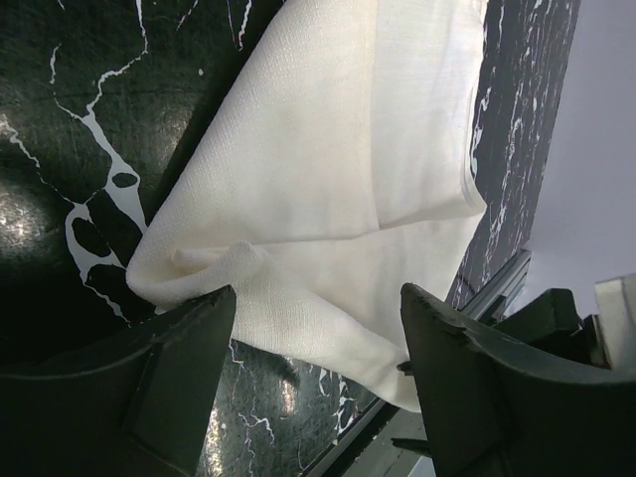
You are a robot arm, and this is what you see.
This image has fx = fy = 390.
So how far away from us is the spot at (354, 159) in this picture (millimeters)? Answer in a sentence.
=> Measured from the camera, the spot at (354, 159) is 199 millimeters away.
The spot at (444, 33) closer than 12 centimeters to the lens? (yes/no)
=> no
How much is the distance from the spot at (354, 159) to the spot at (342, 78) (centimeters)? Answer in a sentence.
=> Going straight from the spot at (354, 159) to the spot at (342, 78) covers 4.0 centimeters.
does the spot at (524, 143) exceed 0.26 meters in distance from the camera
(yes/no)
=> yes
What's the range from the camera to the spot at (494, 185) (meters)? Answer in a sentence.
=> The spot at (494, 185) appears at a camera distance of 0.442 meters.
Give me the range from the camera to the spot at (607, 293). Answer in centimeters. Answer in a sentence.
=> The distance between the lens and the spot at (607, 293) is 13.9 centimeters.
